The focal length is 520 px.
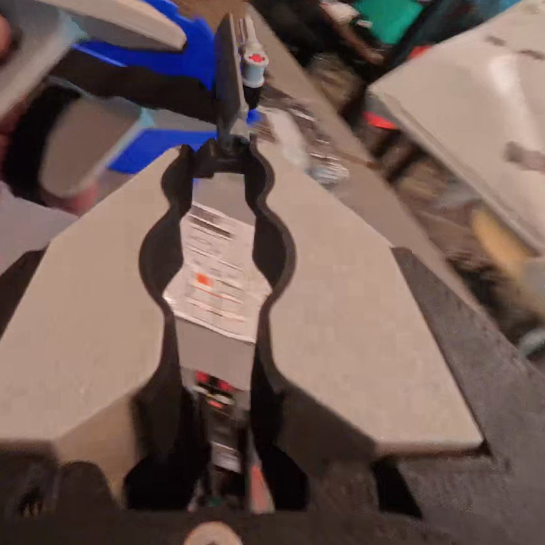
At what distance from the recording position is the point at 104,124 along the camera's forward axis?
0.191m

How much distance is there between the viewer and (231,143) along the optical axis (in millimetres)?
130

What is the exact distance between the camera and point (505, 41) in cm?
42.5

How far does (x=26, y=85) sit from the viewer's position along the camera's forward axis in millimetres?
151

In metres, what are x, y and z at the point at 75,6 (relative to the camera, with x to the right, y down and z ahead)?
(-0.060, -0.081, 0.142)

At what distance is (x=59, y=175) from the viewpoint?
0.626 feet

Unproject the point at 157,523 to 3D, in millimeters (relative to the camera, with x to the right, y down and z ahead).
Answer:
(-12, 24, 55)

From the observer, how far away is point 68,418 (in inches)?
2.61

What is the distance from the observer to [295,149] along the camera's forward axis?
1.943 ft

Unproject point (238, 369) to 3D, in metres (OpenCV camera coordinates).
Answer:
(-0.027, 0.064, 0.376)

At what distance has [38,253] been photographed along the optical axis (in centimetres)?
8.7

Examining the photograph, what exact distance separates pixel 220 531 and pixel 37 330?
0.130 ft

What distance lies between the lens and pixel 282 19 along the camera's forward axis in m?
2.498
